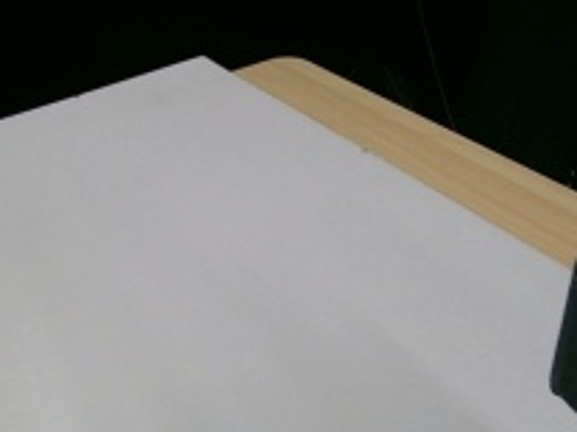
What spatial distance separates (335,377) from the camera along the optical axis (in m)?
0.269

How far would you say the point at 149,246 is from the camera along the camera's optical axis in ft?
1.090

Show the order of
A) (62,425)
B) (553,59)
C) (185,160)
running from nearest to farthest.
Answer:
1. (62,425)
2. (185,160)
3. (553,59)

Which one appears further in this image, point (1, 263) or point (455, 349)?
point (1, 263)

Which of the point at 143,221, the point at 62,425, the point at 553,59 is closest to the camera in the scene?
the point at 62,425

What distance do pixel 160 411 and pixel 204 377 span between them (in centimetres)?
2.5

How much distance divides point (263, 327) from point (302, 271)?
44 millimetres

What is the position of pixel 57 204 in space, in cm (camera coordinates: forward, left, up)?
(36.0, 14.3, 0.7)

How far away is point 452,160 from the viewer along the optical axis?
1.453ft

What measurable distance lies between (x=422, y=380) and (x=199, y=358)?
9.7 cm

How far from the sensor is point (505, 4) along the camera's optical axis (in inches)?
49.60

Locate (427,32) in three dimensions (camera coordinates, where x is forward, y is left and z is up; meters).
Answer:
(1.299, -0.279, 0.377)

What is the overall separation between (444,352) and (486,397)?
26 millimetres

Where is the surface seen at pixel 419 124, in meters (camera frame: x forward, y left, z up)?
(0.483, -0.098, 0.070)

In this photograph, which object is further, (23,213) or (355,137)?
(355,137)

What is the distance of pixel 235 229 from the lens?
0.347 metres

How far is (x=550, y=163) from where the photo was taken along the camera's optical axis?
1.336m

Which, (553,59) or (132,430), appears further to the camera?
(553,59)

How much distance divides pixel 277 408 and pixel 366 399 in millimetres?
38

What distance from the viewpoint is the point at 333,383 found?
0.875 feet

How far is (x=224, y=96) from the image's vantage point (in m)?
0.474

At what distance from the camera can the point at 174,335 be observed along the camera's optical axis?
11.14 inches

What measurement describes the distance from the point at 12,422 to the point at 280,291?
140 millimetres
